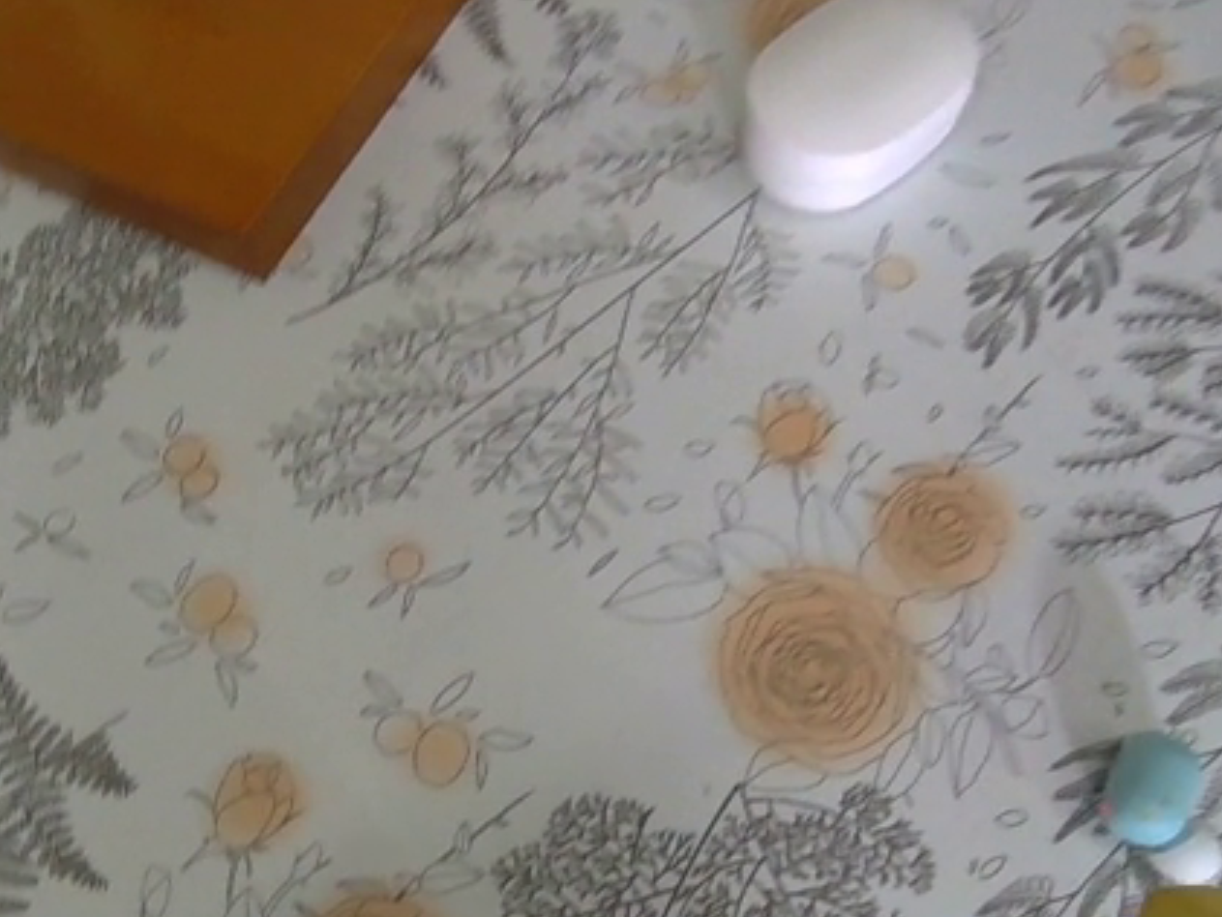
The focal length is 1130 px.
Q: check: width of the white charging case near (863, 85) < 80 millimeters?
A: Yes.
